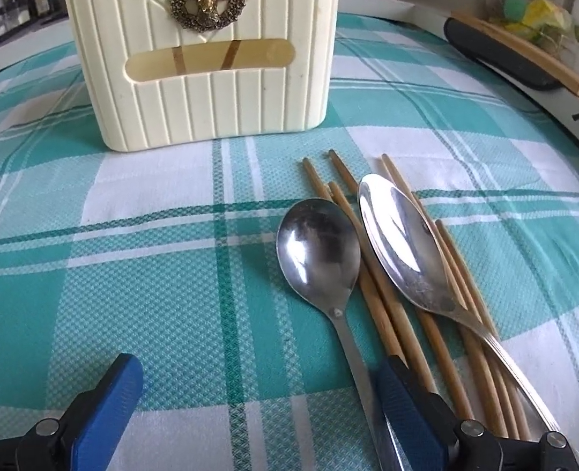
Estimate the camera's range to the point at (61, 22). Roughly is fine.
16 inches
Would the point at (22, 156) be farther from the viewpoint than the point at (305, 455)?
Yes
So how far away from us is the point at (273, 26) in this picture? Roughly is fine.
6 inches
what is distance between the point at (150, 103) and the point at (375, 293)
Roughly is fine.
6 inches
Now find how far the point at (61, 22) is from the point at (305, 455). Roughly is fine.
28 inches
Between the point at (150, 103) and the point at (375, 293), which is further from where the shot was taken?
The point at (150, 103)
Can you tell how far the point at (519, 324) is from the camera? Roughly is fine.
5 inches
